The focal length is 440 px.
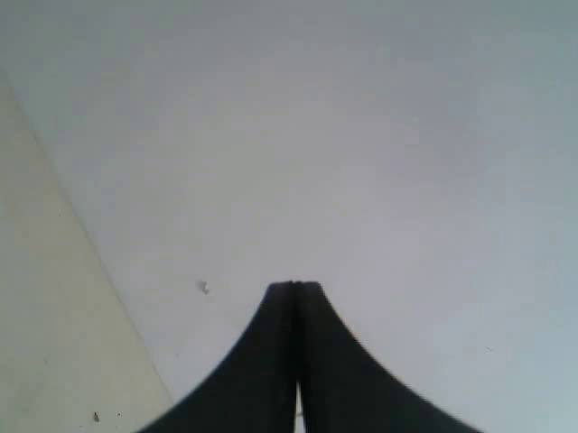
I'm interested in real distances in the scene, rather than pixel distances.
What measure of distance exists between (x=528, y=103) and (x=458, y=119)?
93mm

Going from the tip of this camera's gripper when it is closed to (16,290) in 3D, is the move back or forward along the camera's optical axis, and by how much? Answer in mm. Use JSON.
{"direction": "forward", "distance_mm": 330}

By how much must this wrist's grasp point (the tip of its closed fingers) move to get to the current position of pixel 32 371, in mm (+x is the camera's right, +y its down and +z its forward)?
(-243, 133, 304)

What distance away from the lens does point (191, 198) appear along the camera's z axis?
642 mm

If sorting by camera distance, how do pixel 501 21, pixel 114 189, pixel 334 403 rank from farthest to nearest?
pixel 114 189, pixel 501 21, pixel 334 403

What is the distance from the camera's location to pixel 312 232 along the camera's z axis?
2.142 feet

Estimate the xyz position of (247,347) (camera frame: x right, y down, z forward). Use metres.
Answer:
(-0.008, 0.029, 0.084)

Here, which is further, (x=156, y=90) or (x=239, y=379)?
(x=156, y=90)

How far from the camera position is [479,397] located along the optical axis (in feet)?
2.314

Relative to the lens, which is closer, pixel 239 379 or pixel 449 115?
pixel 239 379

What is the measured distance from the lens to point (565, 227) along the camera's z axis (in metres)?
0.647

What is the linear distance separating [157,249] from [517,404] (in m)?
0.609

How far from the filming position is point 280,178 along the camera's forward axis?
0.635 m

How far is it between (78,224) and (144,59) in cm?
25.5

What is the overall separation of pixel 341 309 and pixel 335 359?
0.620m

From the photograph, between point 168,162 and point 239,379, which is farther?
point 168,162

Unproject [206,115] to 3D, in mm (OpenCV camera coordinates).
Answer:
(-112, -111, 615)

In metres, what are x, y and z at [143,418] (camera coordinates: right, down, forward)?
(-0.194, 0.299, 0.604)

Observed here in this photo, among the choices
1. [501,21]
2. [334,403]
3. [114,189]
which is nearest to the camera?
[334,403]

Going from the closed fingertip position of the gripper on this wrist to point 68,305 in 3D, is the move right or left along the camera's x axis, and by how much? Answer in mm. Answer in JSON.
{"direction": "left", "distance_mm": 263}

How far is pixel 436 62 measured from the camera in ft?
1.946

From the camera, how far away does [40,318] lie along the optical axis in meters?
0.470

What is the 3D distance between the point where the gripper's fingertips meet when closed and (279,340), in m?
0.034

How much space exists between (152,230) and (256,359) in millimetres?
605

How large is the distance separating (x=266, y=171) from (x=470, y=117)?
0.951 ft

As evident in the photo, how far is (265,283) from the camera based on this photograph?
0.674 metres

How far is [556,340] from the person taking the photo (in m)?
0.687
